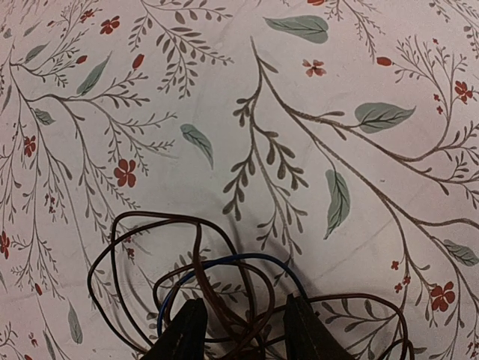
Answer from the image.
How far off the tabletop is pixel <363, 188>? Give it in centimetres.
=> 0.0 centimeters.
